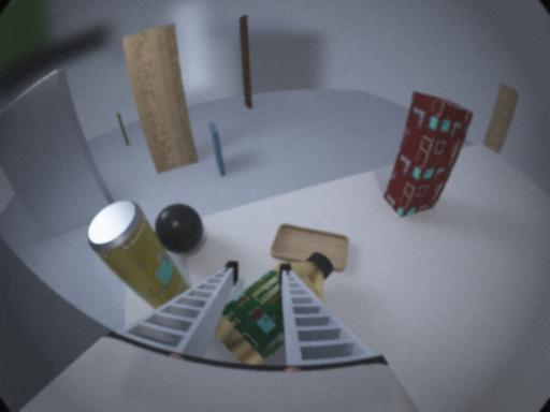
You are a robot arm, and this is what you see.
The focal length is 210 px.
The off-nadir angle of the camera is 48 deg.
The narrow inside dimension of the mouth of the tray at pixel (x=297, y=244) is 50 millimetres.
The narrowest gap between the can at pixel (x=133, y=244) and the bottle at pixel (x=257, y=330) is 41 millimetres.
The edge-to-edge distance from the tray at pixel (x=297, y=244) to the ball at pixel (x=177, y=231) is 89 millimetres.
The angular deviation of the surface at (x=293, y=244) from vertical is 90 deg.
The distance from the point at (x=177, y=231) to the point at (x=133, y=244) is 101 millimetres.
